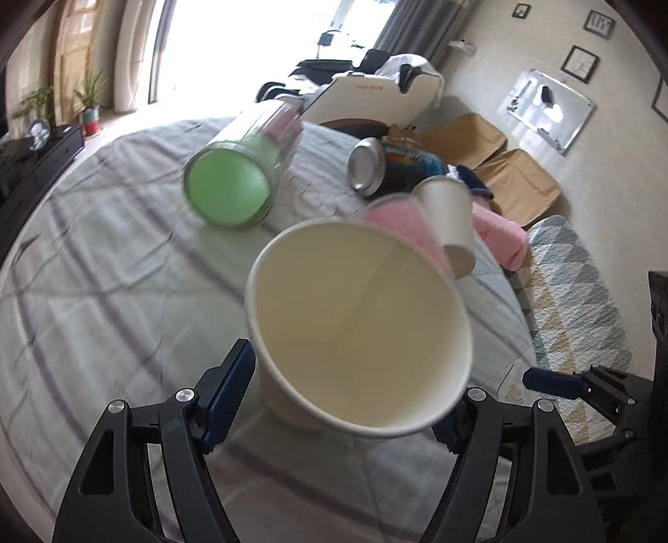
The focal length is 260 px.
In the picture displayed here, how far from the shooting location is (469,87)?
5.001 ft

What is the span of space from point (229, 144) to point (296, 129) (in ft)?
0.293

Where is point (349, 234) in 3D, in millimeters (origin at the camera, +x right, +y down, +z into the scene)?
(5, -13, 92)

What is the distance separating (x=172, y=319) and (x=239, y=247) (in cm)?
6.8

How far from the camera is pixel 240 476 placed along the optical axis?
0.086 meters

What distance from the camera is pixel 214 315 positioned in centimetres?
13.3

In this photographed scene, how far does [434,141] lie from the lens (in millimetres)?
1678

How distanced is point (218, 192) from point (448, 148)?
1895 millimetres

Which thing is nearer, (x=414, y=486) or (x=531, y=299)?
(x=414, y=486)

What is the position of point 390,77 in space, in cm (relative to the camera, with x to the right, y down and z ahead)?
(42.4, -142.1, 147.2)

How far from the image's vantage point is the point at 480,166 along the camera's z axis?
1313mm

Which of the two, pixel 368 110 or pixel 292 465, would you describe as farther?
pixel 368 110

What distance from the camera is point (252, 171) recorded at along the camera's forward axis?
14.3cm

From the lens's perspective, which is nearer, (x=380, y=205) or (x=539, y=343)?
(x=380, y=205)

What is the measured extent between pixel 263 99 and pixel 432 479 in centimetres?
190.6

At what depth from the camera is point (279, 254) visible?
81 mm

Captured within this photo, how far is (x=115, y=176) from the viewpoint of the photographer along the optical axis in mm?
156
